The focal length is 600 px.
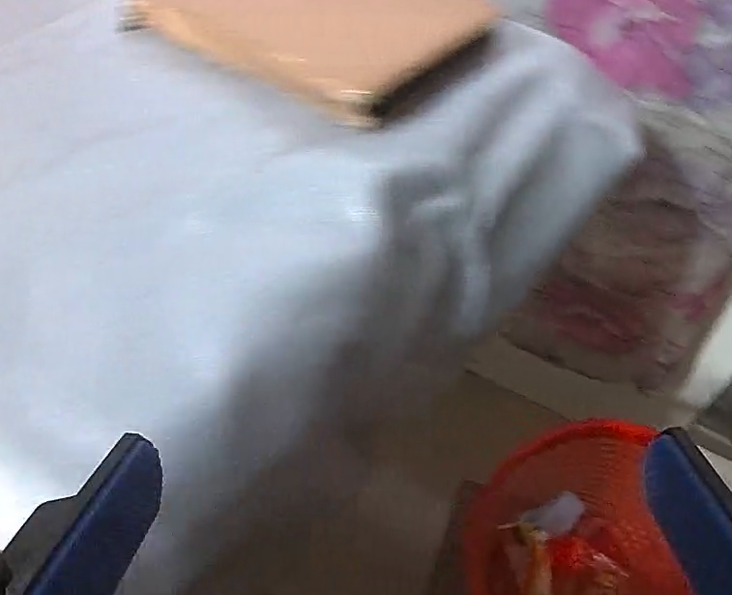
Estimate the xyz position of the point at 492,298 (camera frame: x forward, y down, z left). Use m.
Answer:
(0.213, 0.000, -0.046)

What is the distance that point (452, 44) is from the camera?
192mm

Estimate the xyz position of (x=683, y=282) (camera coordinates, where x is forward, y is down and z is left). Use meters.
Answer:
(0.411, -0.010, -0.242)

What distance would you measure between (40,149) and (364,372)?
15.8 centimetres

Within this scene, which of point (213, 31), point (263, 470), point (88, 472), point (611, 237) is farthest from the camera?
point (611, 237)

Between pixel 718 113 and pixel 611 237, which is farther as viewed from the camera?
pixel 611 237

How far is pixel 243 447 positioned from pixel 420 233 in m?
0.08

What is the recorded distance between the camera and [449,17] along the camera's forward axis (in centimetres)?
20.2

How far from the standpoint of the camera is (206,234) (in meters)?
0.17

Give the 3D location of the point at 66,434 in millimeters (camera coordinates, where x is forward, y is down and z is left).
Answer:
(137, 36, 77)

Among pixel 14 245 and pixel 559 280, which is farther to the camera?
pixel 559 280

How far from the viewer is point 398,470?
2.830 ft

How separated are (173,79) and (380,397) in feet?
0.50

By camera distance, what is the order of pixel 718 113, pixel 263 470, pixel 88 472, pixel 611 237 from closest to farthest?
pixel 88 472, pixel 263 470, pixel 718 113, pixel 611 237

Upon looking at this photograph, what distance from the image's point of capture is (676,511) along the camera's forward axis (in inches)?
3.69

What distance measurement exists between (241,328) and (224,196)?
4.9 centimetres

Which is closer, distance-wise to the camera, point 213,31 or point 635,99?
point 213,31

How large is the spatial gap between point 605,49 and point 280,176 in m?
0.26

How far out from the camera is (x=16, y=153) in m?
0.21

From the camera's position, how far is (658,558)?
1.548ft

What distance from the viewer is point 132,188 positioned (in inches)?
7.43

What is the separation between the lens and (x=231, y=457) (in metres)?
0.15

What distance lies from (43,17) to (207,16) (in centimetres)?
15.2
